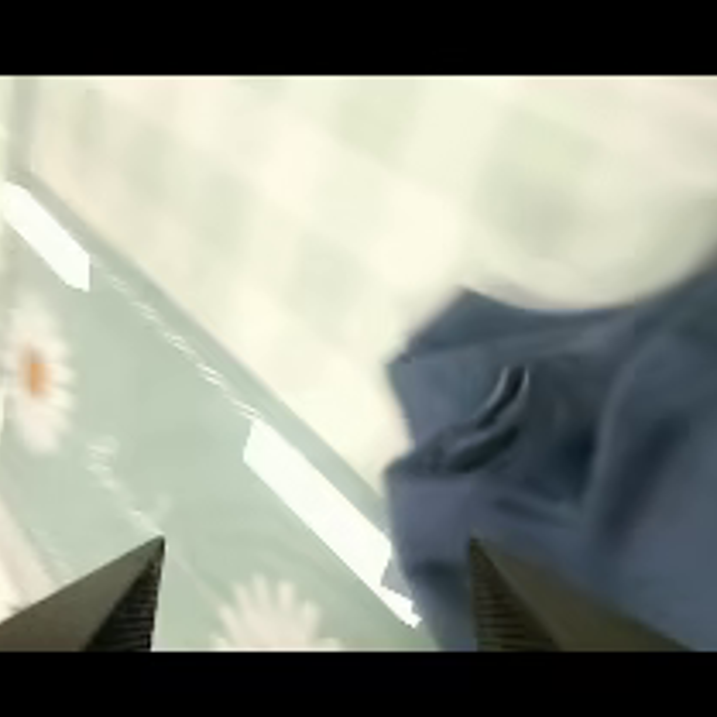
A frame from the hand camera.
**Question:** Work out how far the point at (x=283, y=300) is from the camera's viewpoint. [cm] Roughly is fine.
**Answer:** I'd say 40 cm.

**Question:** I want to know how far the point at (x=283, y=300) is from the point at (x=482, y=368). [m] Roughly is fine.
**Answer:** I get 0.13 m.

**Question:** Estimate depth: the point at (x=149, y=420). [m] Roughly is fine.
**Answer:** Around 0.50 m.

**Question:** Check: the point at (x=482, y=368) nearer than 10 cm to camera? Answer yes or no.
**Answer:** No

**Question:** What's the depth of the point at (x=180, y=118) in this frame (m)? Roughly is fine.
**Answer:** Depth: 0.46 m.

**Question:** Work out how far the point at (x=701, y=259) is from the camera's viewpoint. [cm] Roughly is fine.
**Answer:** The point at (x=701, y=259) sits about 26 cm away.

